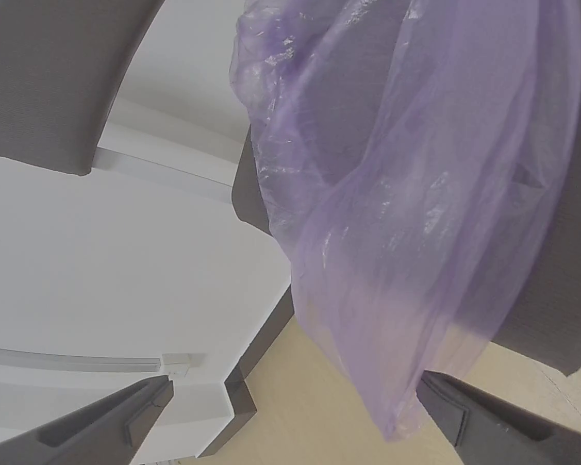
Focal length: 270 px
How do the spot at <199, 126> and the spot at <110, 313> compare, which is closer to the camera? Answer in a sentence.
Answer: The spot at <110, 313> is nearer the lens.
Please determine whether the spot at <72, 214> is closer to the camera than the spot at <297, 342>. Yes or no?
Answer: yes
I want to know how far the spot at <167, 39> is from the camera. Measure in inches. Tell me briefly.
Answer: Around 20.4 inches.
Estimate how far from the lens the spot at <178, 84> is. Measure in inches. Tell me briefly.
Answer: Depth: 23.1 inches.
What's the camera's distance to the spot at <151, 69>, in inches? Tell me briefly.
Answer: Approximately 21.3 inches.
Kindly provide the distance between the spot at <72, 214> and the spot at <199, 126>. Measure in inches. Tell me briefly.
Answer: Estimated: 15.2 inches.
